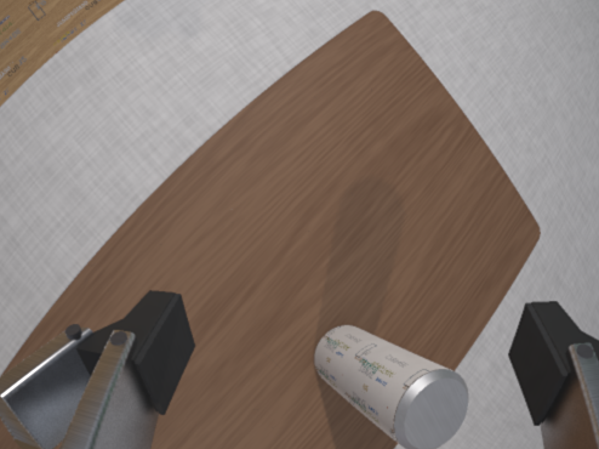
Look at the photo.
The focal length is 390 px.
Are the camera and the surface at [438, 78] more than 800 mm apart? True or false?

false

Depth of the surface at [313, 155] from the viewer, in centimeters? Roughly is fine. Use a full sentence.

From where the picture was taken, the surface at [313, 155] is about 32 cm away.

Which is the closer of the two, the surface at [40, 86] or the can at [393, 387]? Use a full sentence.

Between the surface at [40, 86] and the can at [393, 387], the one more in the foreground is the can at [393, 387].

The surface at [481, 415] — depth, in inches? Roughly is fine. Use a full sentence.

The surface at [481, 415] lies at roughly 15 in from the camera.

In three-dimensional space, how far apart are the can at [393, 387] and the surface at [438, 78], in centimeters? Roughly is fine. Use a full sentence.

As the crow flies, the can at [393, 387] to the surface at [438, 78] is 30 cm.

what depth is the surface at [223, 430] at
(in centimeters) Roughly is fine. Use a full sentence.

Measured from the camera, the surface at [223, 430] is 28 cm away.

